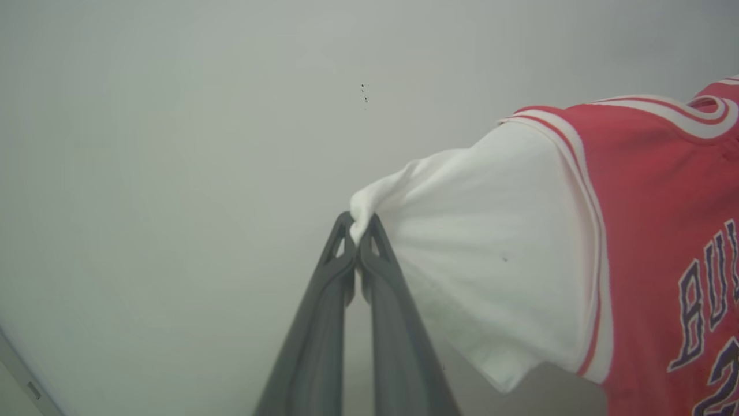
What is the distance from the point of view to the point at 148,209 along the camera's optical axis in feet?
1.684

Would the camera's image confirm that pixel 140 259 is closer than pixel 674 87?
Yes

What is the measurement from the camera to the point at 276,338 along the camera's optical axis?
59.3cm

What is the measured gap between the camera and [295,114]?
20.66 inches

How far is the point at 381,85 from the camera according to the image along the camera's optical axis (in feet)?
1.774

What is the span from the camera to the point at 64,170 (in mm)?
451

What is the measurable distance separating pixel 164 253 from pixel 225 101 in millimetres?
312

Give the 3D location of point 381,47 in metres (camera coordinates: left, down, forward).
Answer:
(-0.021, -0.279, 0.519)

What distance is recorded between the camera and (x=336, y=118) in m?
0.540

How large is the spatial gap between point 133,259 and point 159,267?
0.048 meters

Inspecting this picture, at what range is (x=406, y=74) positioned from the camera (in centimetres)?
54.2

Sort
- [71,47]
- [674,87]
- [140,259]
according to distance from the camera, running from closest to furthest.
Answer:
[71,47]
[140,259]
[674,87]

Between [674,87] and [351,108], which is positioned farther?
[674,87]

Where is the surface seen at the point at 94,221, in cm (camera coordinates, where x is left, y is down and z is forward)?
(49.3, 4.0, 48.4)

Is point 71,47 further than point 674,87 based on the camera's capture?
No

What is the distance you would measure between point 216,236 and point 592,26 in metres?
0.878

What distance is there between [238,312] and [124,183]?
0.319 m

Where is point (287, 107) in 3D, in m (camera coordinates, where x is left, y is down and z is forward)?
(0.151, -0.169, 0.520)

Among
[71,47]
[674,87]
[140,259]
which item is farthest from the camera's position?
[674,87]

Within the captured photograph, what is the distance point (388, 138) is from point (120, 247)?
55.4 cm

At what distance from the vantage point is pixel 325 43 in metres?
0.500

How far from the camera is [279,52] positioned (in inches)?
19.26

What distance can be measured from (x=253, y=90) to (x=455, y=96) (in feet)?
1.265
